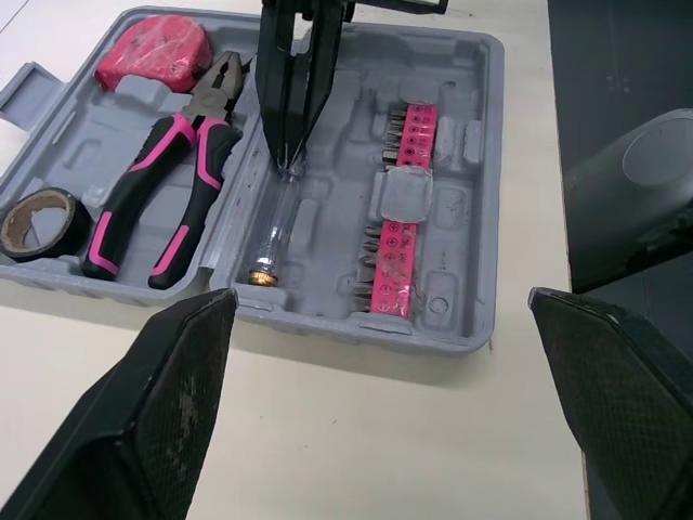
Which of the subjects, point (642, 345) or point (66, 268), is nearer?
point (642, 345)

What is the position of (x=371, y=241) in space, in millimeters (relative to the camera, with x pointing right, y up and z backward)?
(9, 9, -199)

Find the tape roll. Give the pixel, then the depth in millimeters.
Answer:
(37, 223), 208 millimeters

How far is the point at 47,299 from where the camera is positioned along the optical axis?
20.2 centimetres

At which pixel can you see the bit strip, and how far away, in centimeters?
(399, 232), 19.4 centimeters

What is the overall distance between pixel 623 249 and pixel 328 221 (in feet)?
0.931

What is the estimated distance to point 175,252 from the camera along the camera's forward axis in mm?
191

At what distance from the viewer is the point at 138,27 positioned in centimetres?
26.9

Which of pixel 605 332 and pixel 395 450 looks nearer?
pixel 605 332

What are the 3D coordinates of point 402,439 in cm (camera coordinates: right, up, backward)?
(2.0, -7.0, -16.8)

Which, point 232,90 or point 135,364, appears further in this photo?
point 232,90

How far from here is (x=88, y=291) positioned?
192 millimetres

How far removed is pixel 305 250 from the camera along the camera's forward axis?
199 millimetres

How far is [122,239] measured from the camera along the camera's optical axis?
20.3 centimetres

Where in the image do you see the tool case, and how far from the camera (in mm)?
(357, 329), 170 mm

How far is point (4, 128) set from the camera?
260 millimetres

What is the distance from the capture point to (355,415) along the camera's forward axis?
172mm

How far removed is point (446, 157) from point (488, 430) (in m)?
0.129

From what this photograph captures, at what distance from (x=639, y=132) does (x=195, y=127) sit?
13.08 inches

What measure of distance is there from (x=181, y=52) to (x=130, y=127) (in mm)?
56
